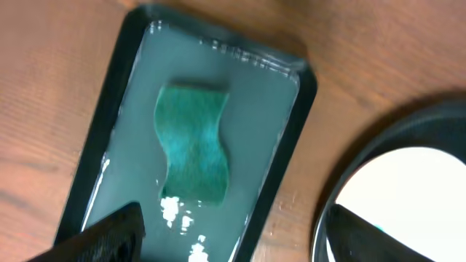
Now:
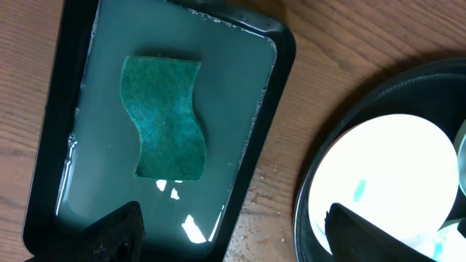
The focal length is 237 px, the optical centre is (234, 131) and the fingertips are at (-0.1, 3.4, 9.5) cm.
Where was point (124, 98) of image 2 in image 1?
[157, 124]
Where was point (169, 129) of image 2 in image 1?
[195, 154]
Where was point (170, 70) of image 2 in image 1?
[200, 99]
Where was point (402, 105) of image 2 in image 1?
[420, 141]
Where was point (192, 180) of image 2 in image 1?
[213, 205]
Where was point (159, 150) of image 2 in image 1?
[185, 174]
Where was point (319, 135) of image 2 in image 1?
[336, 168]
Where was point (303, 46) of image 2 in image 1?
[324, 83]
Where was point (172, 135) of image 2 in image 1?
[197, 160]
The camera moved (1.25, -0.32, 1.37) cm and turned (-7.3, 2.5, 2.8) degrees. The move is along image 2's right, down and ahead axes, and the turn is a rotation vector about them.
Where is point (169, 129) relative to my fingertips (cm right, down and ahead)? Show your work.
In image 1: (195, 154)
Lens distortion: small
With the camera's turn undone = (195, 154) rotated by (7.3, -2.5, -2.8) degrees = (185, 126)
Shift in x = 185 - 169 = 16 px
Pixels from centre = 185 - 234 = -49 px
Depth = (focal length × move right - pixels from centre × move ahead) / shift = (237 × 1.25 - (-49) × 1.37) / 16 = (296.25 - (-67.13)) / 16 = 363.38 / 16 = 22.7 cm
Right of the camera = (x - centre x) × depth / focal length = (169 - 234) × 22.7 / 237 = -6.2 cm
Down from the camera = (y - centre y) × depth / focal length = (129 - 131) × 22.7 / 237 = -0.2 cm
Offset = (right, down, depth) - fingertips = (-6.2, -0.2, 22.7) - (-0.1, 3.4, 9.5) = (-6.1, -3.6, 13.2) cm
If I closed now, would that point be between the fingertips? no
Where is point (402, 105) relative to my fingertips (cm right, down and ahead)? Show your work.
In image 1: (420, 141)
Lens distortion: small
With the camera's turn undone = (420, 141) rotated by (7.3, -2.5, -2.8) degrees = (404, 102)
Shift in y = 102 - 105 = -3 px, too small to triangulate
Depth ≈ 26.6 cm
Right of the camera = (x - centre x) × depth / focal length = (402 - 234) × 26.6 / 237 = 18.9 cm
Down from the camera = (y - centre y) × depth / focal length = (105 - 131) × 26.6 / 237 = -2.9 cm
Offset = (right, down, depth) - fingertips = (18.9, -2.9, 26.6) - (-0.1, 3.4, 9.5) = (19.0, -6.3, 17.1) cm
If I closed now, would that point be between the fingertips? no
